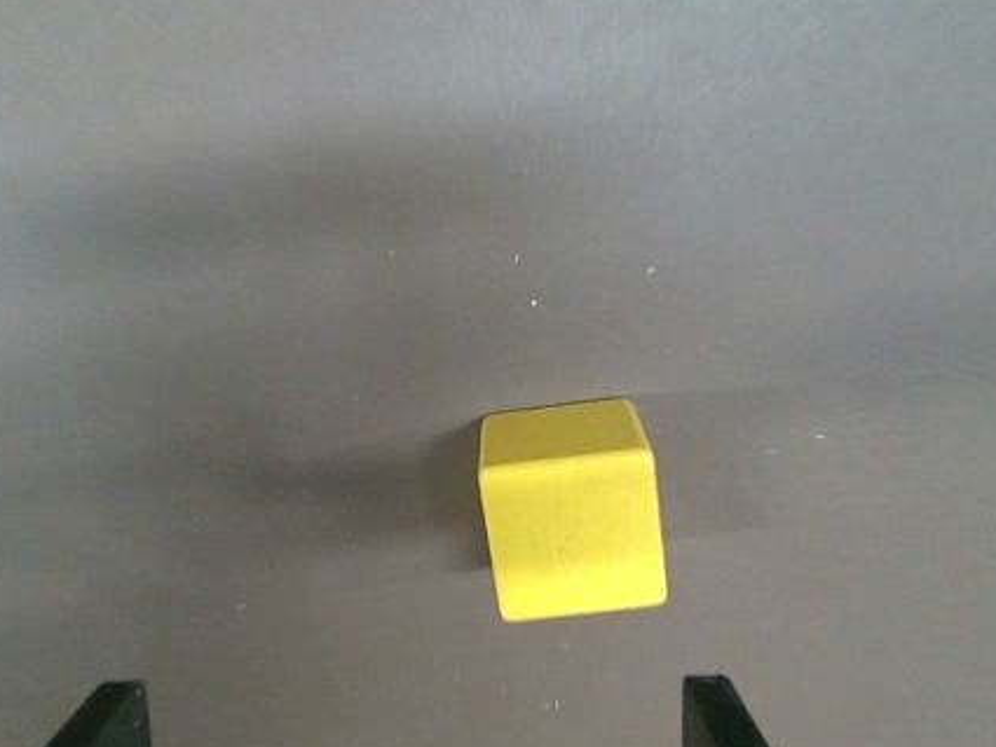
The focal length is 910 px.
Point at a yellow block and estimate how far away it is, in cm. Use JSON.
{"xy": [568, 474], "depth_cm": 25.6}
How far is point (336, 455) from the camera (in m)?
0.307
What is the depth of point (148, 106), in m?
0.278
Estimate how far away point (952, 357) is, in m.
0.289
